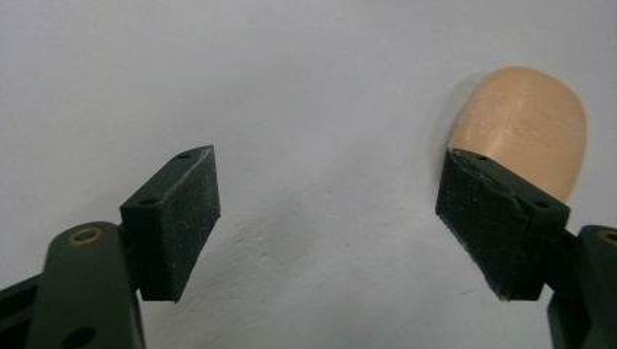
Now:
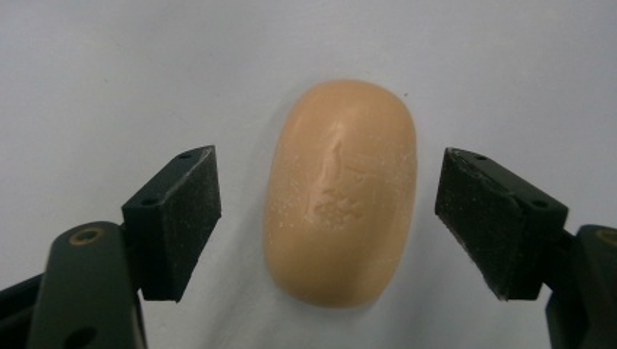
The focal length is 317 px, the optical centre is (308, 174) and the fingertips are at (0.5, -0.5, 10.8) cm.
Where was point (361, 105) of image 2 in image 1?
[539, 91]
